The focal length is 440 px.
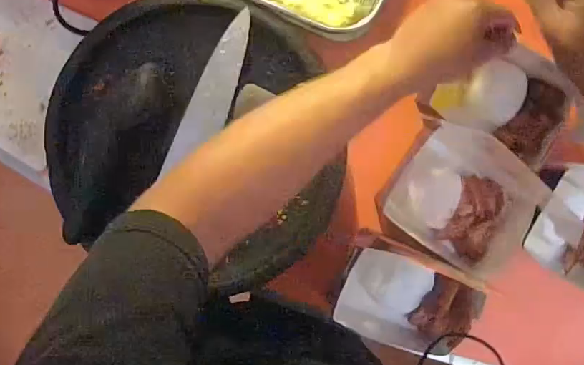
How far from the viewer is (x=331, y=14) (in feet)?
1.624

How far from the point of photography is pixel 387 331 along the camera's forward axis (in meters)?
0.560

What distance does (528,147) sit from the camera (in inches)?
20.21

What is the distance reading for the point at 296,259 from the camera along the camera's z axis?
0.500 m

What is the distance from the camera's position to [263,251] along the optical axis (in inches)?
19.07

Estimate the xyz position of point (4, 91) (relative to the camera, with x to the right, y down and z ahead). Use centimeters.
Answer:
(-38.8, -11.3, 48.9)

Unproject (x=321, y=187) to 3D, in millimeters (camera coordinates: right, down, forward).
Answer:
(33, 5, 491)

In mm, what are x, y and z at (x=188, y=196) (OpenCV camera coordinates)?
(-72, 11, 302)

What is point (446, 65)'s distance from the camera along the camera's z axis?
13.74 inches

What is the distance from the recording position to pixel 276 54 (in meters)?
0.466

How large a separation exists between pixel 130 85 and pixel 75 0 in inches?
5.41

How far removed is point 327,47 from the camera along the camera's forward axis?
469 mm

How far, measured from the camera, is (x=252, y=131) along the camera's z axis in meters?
0.309

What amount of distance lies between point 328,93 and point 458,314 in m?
0.366
